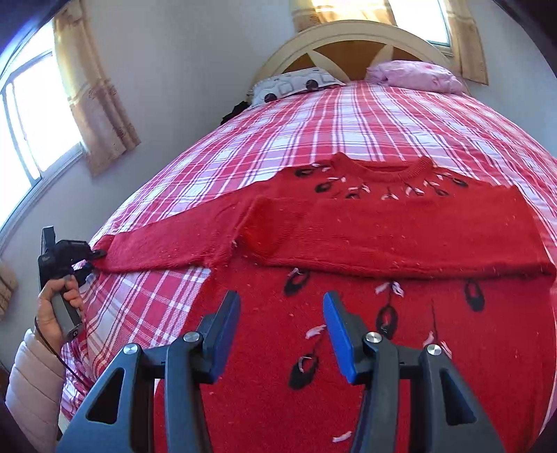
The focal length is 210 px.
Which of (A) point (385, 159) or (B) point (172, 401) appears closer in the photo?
(B) point (172, 401)

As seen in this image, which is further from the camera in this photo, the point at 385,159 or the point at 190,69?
the point at 190,69

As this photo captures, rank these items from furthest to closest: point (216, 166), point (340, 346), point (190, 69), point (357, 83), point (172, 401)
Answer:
1. point (190, 69)
2. point (357, 83)
3. point (216, 166)
4. point (340, 346)
5. point (172, 401)

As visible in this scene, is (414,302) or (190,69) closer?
(414,302)

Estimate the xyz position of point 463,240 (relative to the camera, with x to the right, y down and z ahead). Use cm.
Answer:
(18.1, 0.1, 15.3)

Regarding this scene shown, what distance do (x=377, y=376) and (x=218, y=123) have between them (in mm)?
2218

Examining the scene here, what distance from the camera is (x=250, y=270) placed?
21.3 cm

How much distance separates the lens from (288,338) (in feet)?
0.506

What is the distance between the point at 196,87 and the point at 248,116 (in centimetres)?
121.7

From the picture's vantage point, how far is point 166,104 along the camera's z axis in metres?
1.300

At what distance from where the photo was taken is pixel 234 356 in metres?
0.151

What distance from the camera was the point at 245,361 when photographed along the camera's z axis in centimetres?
14.6

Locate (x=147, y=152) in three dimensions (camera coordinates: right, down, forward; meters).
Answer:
(-0.964, -0.637, 1.247)

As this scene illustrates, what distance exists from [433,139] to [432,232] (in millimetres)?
312

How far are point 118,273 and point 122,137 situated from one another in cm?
123.3

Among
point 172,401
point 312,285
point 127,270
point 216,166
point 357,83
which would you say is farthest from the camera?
point 357,83

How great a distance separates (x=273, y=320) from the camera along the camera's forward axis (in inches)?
6.65

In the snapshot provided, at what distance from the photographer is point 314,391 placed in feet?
0.389

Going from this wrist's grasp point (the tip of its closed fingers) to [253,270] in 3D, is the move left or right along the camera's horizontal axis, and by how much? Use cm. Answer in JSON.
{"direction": "left", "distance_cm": 2.8}

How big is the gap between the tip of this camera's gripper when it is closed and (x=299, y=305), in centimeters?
5.0

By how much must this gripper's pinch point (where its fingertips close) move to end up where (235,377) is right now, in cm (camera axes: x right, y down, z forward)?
(-3.5, 6.8, 0.8)

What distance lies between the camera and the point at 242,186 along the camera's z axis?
36.5 cm

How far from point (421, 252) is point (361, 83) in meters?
1.417

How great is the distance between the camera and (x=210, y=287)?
21.0cm

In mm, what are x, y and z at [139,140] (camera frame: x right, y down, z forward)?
(-979, -693, 1133)

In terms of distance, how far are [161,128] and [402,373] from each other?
6.023 ft

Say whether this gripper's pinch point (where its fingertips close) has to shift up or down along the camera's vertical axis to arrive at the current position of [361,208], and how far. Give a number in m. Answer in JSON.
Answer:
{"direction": "up", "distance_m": 0.074}
